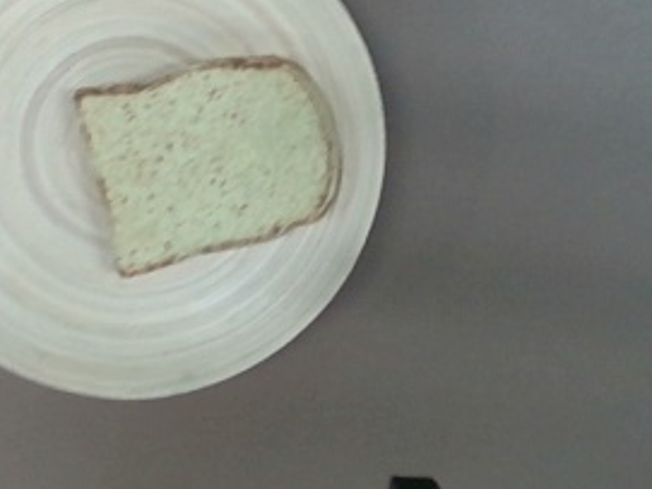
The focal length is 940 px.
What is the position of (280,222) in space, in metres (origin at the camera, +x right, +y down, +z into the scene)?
(-0.028, -0.013, 0.565)

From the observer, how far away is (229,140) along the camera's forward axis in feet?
1.810

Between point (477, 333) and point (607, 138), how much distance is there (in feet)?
0.494

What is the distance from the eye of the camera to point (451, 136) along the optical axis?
2.008ft

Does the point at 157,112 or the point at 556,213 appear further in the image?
the point at 556,213

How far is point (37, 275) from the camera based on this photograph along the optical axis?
57.3cm

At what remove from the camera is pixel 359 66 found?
22.14 inches

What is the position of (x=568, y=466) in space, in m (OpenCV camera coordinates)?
(0.162, 0.150, 0.682)

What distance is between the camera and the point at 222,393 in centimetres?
63.4

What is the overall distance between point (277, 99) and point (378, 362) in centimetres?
20.0

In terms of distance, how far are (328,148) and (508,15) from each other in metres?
0.146

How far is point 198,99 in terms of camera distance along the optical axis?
54.4 centimetres

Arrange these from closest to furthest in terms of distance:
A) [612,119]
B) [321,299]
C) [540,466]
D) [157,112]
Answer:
[157,112] → [321,299] → [612,119] → [540,466]

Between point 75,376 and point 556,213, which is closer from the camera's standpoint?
point 75,376

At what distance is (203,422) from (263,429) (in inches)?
1.62

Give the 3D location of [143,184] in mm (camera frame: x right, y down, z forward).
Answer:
(-111, -36, 556)

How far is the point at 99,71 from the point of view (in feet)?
1.815

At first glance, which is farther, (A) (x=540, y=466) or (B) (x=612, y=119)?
(A) (x=540, y=466)

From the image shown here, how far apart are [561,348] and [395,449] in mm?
129

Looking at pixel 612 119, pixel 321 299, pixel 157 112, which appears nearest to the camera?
pixel 157 112

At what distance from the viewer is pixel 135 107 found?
21.41 inches

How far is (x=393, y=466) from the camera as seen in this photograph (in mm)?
664

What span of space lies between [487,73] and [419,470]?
0.272 metres
